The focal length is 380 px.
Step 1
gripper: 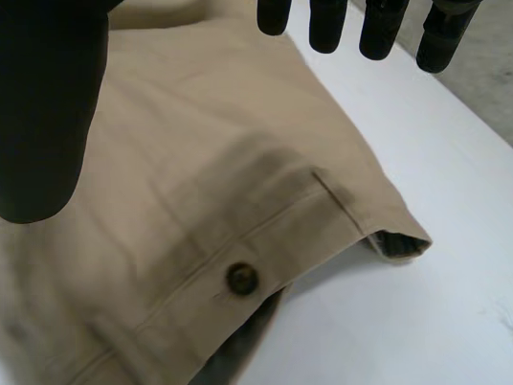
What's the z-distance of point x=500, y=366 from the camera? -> ~0.308 meters
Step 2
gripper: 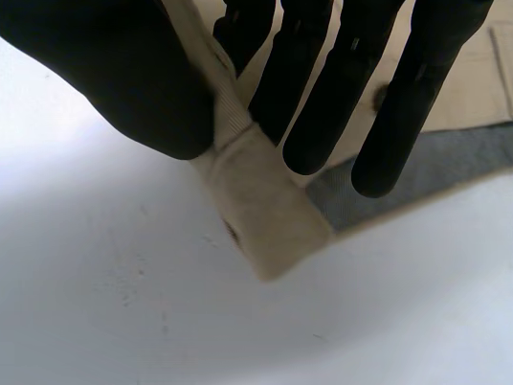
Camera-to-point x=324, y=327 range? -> ~0.165 meters
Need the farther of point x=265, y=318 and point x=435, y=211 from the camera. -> point x=435, y=211
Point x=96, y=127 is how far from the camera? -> ~0.171 meters
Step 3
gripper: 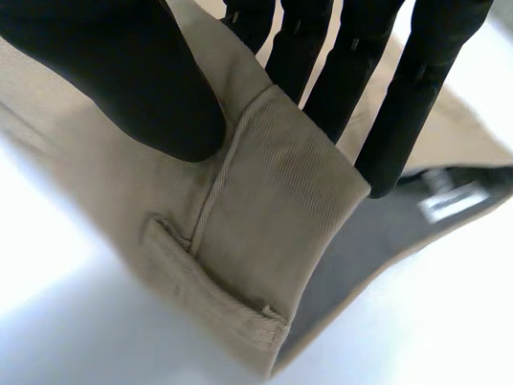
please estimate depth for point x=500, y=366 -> ~0.217 meters
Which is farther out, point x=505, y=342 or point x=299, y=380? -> point x=505, y=342
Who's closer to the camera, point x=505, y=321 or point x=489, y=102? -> point x=505, y=321
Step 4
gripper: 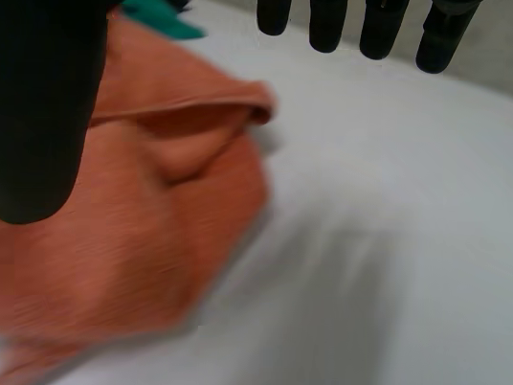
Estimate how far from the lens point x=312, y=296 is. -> ~0.221 meters
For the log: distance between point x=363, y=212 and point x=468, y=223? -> ~0.088 meters
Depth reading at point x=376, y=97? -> ~0.495 meters
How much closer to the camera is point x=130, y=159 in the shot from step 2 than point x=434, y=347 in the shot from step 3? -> 0.035 meters
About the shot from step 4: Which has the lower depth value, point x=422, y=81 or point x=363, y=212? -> point x=363, y=212
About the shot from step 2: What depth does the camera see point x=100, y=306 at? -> ~0.162 meters
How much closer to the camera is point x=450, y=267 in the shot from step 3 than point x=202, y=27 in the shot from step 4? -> 0.389 meters
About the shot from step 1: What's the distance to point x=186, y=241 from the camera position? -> ~0.249 meters
